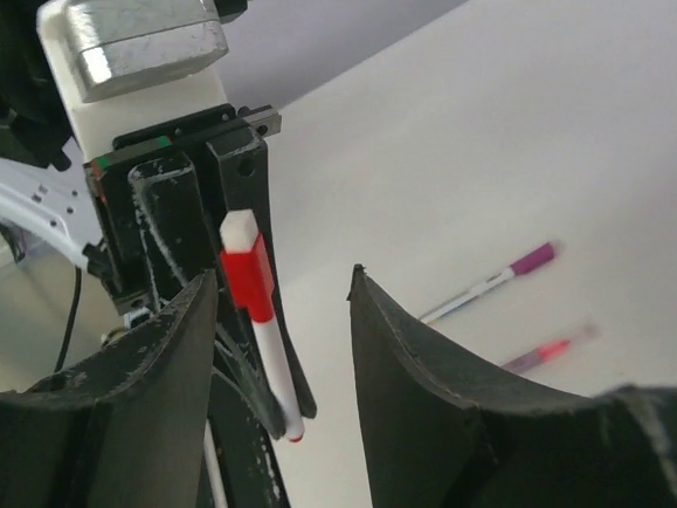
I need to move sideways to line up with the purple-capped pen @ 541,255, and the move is 8.9 in to the right.
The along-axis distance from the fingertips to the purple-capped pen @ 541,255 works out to 7.0 in.
